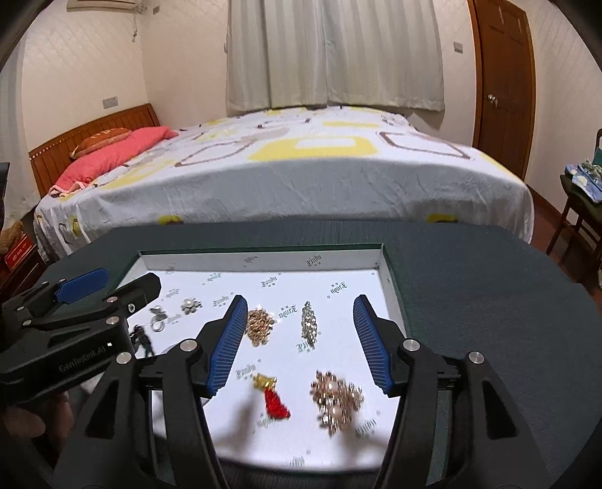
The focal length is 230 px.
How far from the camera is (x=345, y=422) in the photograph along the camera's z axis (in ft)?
0.426

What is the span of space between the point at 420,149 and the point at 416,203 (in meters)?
0.157

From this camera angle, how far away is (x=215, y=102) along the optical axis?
1584mm

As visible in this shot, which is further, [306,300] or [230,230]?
[230,230]

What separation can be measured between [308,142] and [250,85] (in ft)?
4.552

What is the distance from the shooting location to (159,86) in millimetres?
1473

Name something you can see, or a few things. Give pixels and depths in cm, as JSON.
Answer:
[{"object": "shallow white-lined tray", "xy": [260, 260], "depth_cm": 26.4}, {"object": "rhinestone bar brooch", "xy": [309, 325], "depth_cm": 20.7}, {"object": "large pearl brooch", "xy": [337, 401], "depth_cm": 13.7}, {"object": "red tassel charm", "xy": [273, 399], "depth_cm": 14.4}]

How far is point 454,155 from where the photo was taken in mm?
413

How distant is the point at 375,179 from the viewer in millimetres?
376

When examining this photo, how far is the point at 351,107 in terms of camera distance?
4.635 ft

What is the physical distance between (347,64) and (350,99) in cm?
27.5

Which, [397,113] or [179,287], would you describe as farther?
[397,113]

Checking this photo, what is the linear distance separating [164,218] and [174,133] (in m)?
1.264

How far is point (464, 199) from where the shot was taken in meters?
0.355

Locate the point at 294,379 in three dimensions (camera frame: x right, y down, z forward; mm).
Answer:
(-5, 111, 165)

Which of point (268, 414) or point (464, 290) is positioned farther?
point (464, 290)

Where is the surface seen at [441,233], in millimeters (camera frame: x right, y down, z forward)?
(234, -16, 337)

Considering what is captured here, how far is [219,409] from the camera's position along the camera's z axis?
0.472 ft
